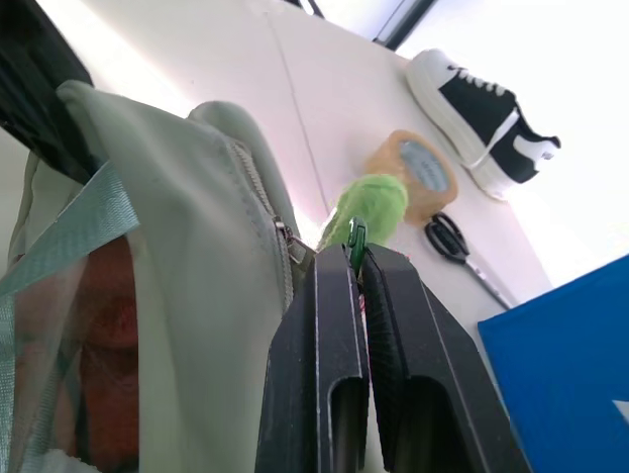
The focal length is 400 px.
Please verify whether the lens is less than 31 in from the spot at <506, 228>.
yes
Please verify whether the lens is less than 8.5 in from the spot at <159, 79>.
no
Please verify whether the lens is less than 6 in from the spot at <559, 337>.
no
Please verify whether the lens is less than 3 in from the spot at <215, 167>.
no
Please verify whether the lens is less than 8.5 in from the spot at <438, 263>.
no
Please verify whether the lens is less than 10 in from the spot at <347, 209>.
yes
